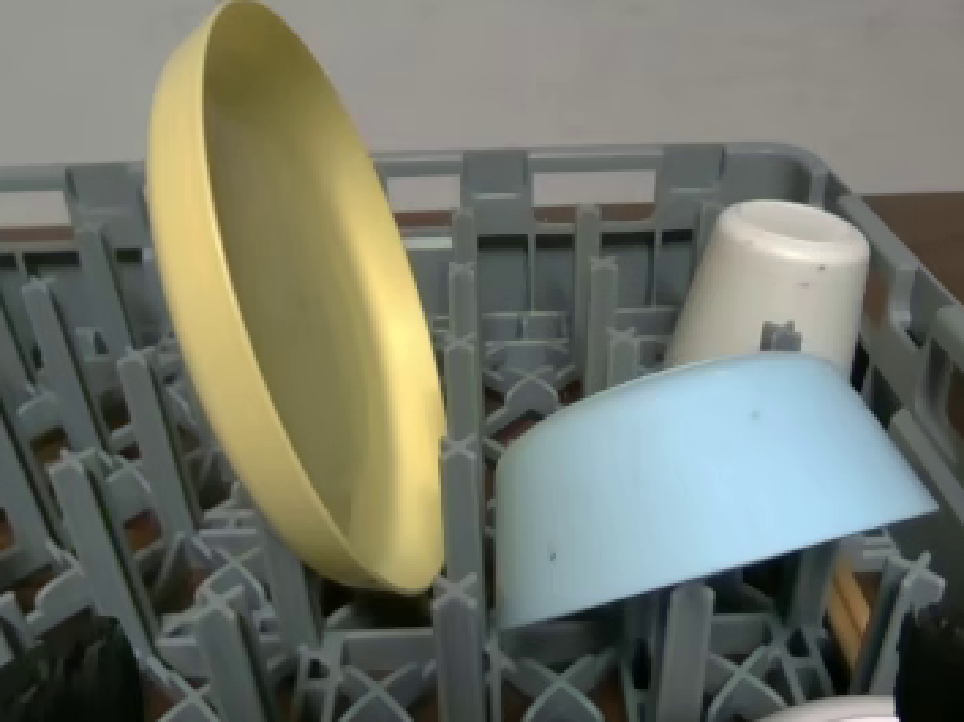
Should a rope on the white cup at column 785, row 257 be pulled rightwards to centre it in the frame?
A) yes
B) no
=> B)
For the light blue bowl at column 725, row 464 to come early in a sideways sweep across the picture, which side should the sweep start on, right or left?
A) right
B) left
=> A)
